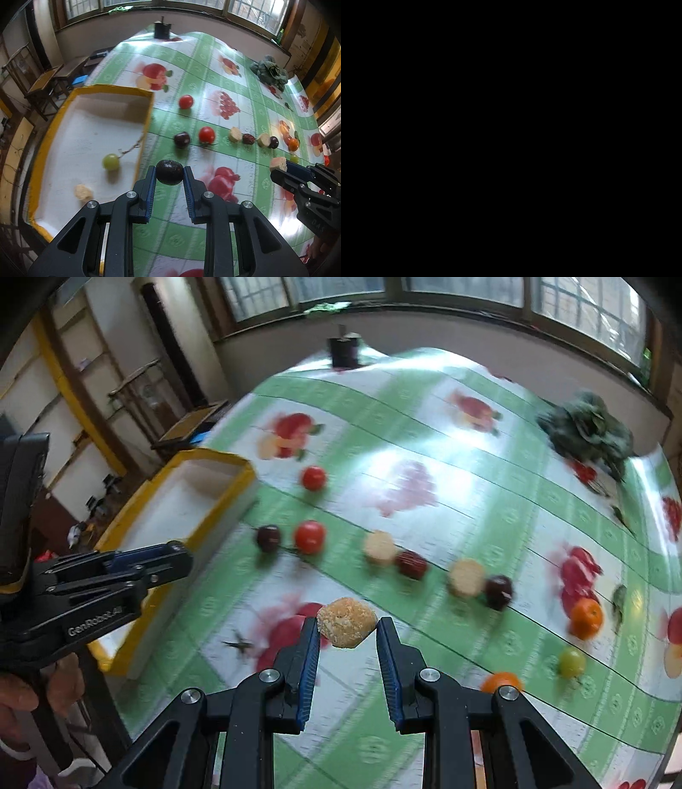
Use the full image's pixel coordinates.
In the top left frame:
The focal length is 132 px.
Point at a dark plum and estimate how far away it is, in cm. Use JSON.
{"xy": [170, 175], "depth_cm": 11.2}
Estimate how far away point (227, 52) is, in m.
0.388
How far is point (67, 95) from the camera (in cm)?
103.0
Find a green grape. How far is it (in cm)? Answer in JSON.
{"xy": [110, 162], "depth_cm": 17.8}
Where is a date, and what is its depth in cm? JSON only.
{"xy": [249, 139], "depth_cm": 22.8}
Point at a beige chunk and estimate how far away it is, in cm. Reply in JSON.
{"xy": [83, 192], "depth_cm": 15.5}
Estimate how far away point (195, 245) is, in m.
0.150
